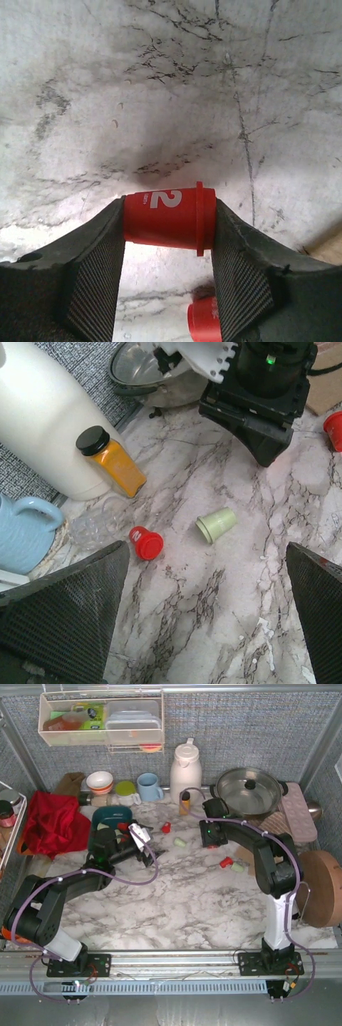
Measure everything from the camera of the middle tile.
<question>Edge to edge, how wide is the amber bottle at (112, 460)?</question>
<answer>3.9 cm</answer>
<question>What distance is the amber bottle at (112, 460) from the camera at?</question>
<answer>37.2 cm</answer>
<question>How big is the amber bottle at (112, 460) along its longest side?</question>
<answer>10.9 cm</answer>
